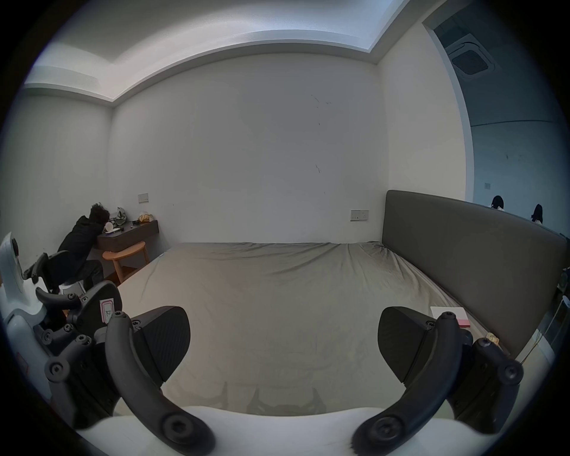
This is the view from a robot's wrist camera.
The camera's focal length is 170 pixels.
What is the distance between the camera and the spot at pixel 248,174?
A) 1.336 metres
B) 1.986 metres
A
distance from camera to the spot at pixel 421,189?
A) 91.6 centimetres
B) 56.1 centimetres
A
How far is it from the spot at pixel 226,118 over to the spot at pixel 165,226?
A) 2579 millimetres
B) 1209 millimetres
B
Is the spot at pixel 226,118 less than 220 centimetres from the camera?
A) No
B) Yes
B
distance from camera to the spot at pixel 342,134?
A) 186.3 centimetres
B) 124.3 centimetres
B
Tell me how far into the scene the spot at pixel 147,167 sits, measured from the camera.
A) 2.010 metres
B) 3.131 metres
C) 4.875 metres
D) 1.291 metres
D
